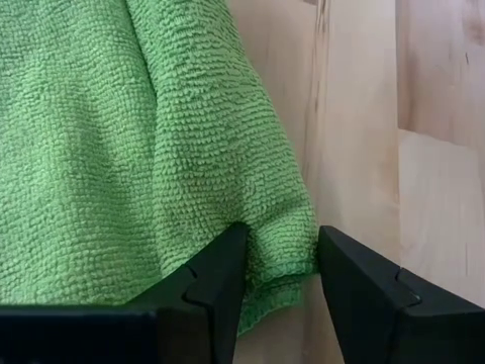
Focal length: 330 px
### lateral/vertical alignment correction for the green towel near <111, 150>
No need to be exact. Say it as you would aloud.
Left by six centimetres, up by three centimetres.

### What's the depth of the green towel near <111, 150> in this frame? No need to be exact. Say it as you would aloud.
Ten centimetres.

